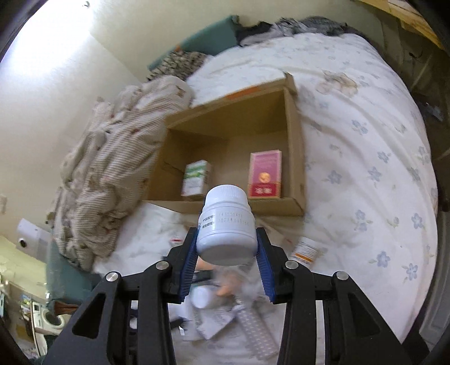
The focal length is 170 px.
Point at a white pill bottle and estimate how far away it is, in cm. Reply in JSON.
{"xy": [226, 225], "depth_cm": 10.0}
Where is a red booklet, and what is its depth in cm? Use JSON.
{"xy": [265, 174], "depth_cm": 28.3}
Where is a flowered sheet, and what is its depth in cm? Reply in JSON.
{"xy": [366, 168], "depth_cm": 20.5}
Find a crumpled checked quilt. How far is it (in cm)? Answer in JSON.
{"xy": [112, 174], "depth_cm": 41.7}
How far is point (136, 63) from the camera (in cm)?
114.9
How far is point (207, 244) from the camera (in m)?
0.095
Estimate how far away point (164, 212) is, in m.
0.411
